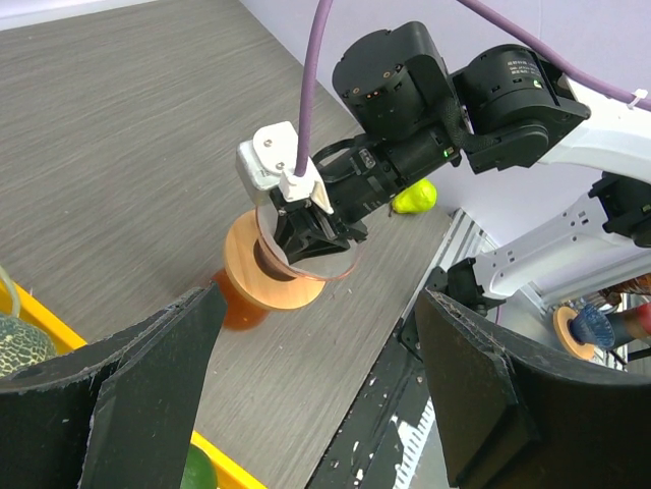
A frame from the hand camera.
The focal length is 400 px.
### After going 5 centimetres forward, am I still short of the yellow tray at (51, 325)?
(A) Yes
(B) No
A

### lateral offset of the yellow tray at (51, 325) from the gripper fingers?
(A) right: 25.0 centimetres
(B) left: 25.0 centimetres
B

